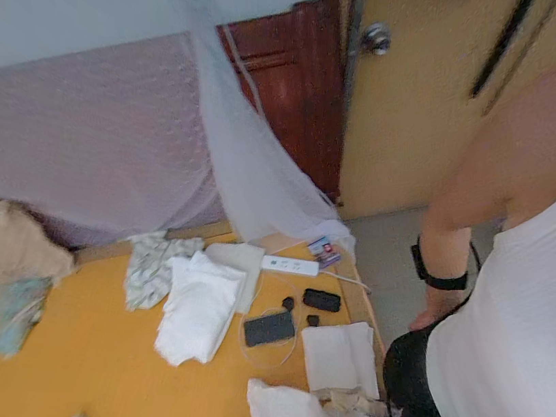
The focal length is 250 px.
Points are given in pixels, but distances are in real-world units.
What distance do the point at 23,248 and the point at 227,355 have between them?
2.330 feet

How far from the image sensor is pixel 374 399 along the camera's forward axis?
1.961 ft

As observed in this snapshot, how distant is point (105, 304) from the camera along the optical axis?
899 millimetres

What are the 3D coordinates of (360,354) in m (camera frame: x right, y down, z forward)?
(0.216, 0.380, 0.661)

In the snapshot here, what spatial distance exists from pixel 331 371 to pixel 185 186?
593 mm

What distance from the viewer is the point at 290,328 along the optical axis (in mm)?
748

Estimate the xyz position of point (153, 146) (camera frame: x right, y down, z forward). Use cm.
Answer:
(-24.8, -12.3, 50.4)

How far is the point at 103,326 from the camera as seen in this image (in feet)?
2.805

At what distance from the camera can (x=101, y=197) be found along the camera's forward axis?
660 millimetres

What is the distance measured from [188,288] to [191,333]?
0.406ft

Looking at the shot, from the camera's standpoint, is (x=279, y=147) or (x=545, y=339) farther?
(x=279, y=147)

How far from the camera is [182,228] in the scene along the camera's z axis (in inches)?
37.41

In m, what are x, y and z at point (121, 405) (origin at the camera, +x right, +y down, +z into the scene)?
(-0.433, 0.544, 0.702)

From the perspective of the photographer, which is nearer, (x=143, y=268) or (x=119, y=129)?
(x=119, y=129)

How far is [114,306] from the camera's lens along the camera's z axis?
89.3 centimetres

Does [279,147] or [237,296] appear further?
[237,296]

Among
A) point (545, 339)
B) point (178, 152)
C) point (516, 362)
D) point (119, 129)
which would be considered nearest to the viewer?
point (545, 339)

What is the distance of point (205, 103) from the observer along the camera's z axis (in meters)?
0.417

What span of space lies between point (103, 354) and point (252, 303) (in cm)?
49.4

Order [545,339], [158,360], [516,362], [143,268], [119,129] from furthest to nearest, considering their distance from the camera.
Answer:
1. [143,268]
2. [158,360]
3. [119,129]
4. [516,362]
5. [545,339]

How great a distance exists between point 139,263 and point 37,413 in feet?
1.492

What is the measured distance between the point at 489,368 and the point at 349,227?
665 mm

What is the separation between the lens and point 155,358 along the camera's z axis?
77.7 centimetres
